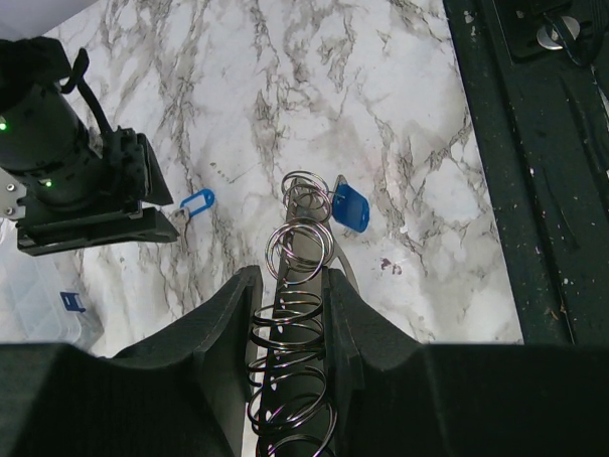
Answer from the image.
camera depth of pixel 599,167 ... 28.8 cm
camera depth of pixel 0,130 ... 20.9 cm
camera depth of pixel 590,340 ... 26.8 cm
camera depth of pixel 182,161 ... 47.8 cm
camera depth of pixel 583,241 ... 28.2 cm
